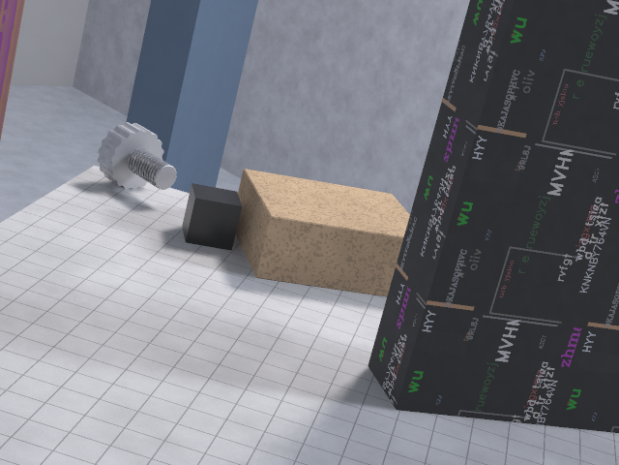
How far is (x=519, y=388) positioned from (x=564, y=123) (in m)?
0.158

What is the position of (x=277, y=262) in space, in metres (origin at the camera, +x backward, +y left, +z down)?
(-0.879, 0.022, 0.020)

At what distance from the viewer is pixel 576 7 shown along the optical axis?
673 mm

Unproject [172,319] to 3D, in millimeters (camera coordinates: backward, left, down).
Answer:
(-780, 82, 52)

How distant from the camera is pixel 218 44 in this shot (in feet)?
7.187

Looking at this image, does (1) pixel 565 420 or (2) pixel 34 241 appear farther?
(2) pixel 34 241

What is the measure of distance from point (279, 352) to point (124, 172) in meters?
0.272

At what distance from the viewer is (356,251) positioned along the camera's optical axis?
0.890m

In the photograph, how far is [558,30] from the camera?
676 millimetres

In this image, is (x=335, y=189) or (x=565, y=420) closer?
(x=565, y=420)

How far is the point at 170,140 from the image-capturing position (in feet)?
6.765

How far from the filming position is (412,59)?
369.1 cm

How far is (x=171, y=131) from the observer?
2.054 metres

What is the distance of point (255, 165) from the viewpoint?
13.649 feet

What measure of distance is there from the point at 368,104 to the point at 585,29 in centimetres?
314.9

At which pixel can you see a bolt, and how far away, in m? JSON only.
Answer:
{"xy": [134, 158], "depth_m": 0.979}

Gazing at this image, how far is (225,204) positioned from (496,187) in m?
0.262

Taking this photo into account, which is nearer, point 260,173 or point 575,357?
point 575,357
